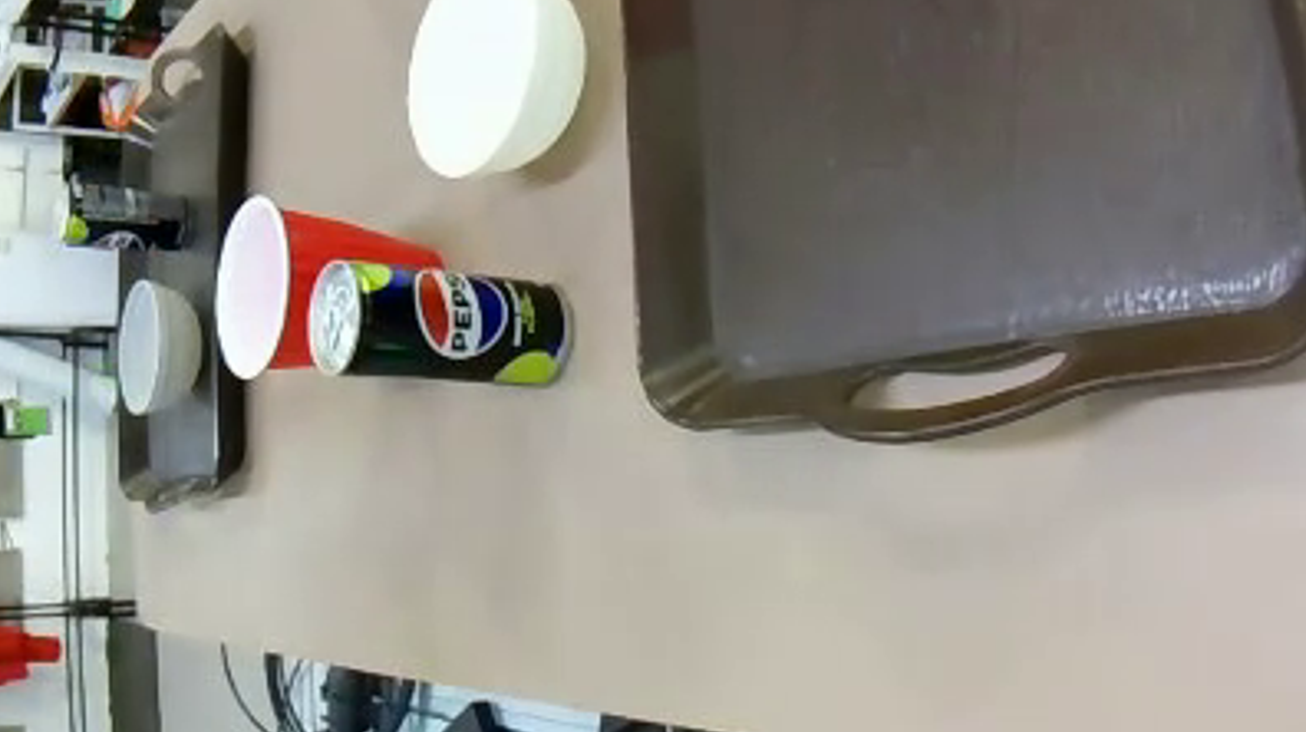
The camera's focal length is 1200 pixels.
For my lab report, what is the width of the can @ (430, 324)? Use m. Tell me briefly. Around 0.048 meters across.
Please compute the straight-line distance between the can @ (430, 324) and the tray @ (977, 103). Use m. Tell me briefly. approx 0.253 meters
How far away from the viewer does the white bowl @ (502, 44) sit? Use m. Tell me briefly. It's 0.528 meters away.
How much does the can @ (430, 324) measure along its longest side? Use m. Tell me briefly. Looks like 0.122 meters.
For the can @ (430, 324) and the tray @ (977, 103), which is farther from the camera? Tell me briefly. The can is more distant.
